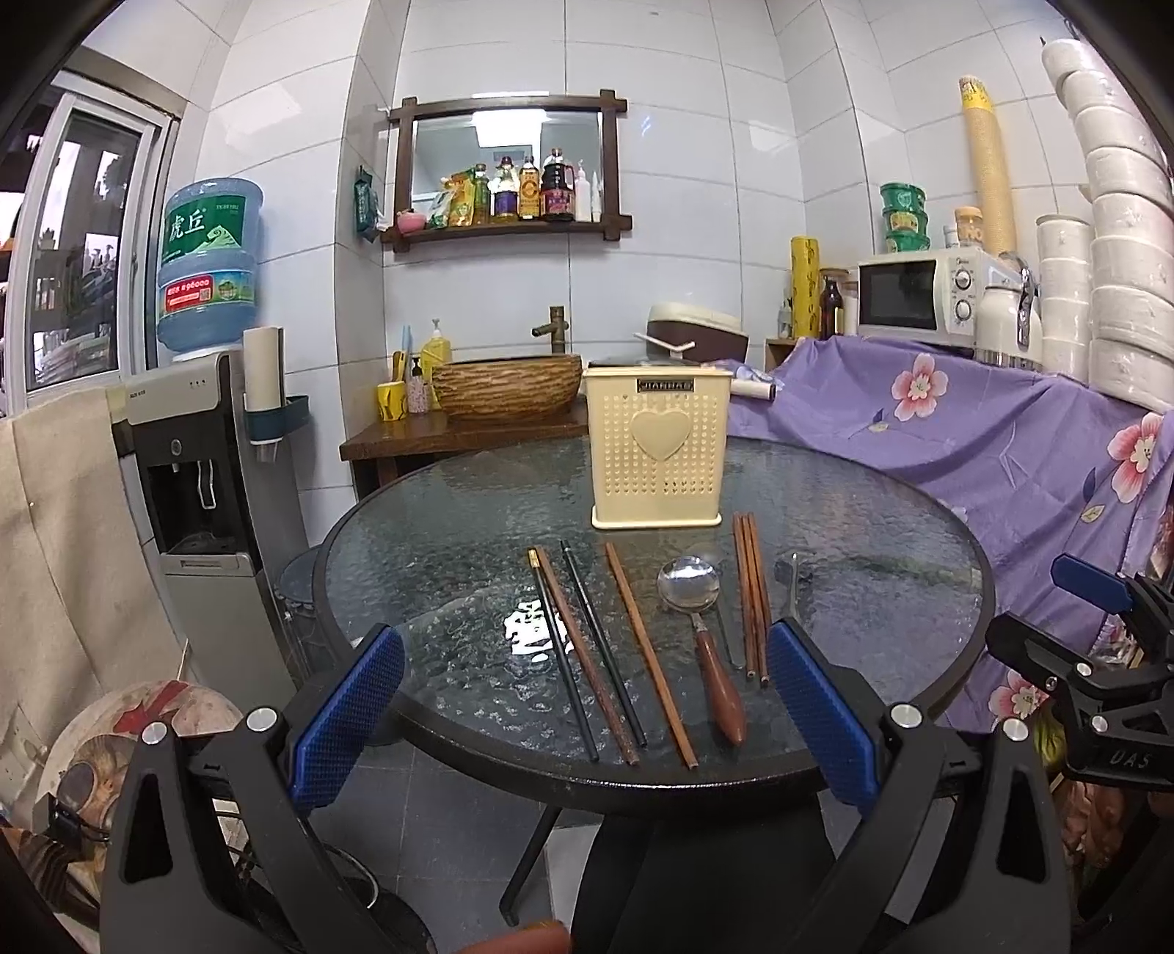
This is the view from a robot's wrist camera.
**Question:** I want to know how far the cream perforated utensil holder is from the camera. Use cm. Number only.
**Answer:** 41.4

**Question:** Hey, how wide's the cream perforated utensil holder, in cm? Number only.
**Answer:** 13.1

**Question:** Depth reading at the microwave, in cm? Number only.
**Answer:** 83.3

